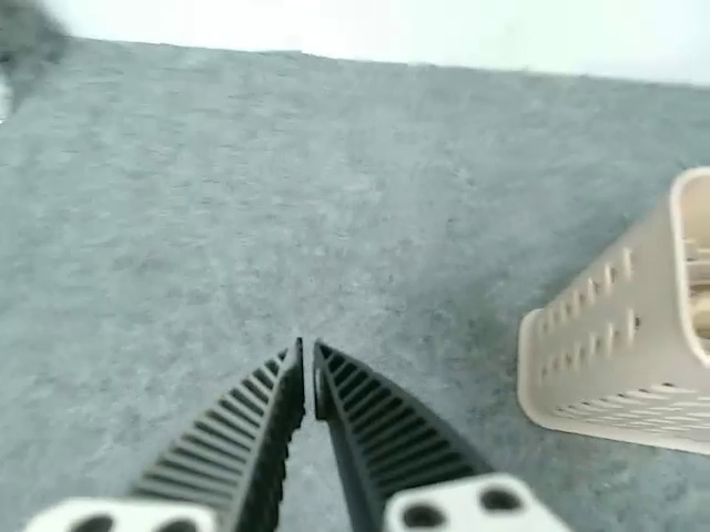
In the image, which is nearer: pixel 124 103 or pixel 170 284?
pixel 170 284

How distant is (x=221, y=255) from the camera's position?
0.333 meters

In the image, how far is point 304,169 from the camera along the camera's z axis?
359mm

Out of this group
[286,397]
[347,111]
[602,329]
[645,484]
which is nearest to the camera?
[286,397]

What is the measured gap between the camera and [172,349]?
31.0 centimetres

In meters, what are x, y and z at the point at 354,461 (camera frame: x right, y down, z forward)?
(0.000, 0.034, 0.088)

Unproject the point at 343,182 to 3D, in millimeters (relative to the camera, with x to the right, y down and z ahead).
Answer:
(-7, -60, 355)

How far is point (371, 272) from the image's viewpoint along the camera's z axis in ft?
1.080

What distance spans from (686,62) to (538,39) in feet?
0.371

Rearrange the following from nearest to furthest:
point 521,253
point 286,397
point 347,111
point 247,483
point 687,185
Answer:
1. point 247,483
2. point 286,397
3. point 687,185
4. point 521,253
5. point 347,111

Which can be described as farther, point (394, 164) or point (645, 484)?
point (394, 164)

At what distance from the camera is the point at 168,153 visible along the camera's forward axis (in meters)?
0.363

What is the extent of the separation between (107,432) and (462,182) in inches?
10.89

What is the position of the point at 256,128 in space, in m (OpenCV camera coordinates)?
(-0.072, -0.103, 0.372)

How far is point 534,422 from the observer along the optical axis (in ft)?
0.964

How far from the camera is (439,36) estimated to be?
1.239 ft

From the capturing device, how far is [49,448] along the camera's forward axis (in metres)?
0.288

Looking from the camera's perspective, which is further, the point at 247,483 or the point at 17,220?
the point at 17,220

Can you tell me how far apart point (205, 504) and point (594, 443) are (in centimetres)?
27.4

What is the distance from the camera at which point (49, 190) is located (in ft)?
1.155

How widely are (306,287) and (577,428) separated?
0.180 meters

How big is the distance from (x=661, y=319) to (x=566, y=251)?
17.9 cm

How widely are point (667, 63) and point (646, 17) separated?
0.051m
